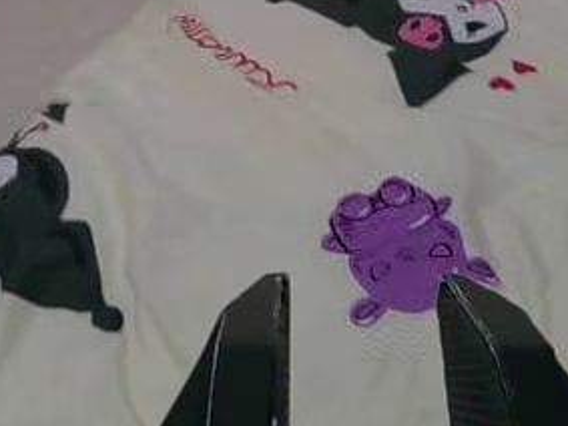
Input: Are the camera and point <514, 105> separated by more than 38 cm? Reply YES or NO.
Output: YES.
